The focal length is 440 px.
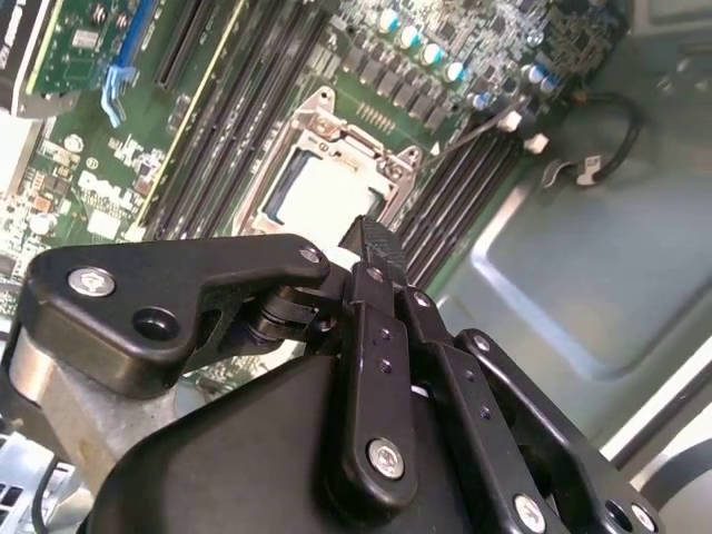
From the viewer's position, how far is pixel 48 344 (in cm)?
6.4

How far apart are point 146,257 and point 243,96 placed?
156 millimetres

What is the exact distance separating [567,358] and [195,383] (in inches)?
8.45

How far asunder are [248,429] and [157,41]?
0.655ft

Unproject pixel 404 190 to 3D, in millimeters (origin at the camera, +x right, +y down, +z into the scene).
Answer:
(27, -42, 244)

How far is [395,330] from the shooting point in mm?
99

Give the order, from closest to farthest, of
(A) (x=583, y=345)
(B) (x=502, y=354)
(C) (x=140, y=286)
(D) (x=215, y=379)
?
(C) (x=140, y=286), (B) (x=502, y=354), (A) (x=583, y=345), (D) (x=215, y=379)

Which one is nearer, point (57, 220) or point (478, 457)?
point (478, 457)

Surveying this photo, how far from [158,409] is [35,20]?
0.135m

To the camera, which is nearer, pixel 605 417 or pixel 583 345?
pixel 605 417

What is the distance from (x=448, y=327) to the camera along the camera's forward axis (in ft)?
0.828

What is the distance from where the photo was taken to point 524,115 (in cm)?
22.9

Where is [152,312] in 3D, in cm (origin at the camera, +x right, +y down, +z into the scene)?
(-3.2, 0.7, 7.0)

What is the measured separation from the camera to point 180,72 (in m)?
0.204

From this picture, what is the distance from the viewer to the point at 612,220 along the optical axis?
19.1cm

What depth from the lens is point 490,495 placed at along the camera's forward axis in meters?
0.067

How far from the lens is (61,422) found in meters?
0.068

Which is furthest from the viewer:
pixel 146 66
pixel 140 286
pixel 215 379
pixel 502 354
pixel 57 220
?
pixel 215 379

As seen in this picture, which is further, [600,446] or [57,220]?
[57,220]

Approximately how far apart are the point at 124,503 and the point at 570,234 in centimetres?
21.0

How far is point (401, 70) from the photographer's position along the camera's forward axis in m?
0.220

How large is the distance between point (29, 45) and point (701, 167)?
0.236 meters

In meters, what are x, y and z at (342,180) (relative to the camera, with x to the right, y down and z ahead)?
(-0.007, -0.045, 0.231)
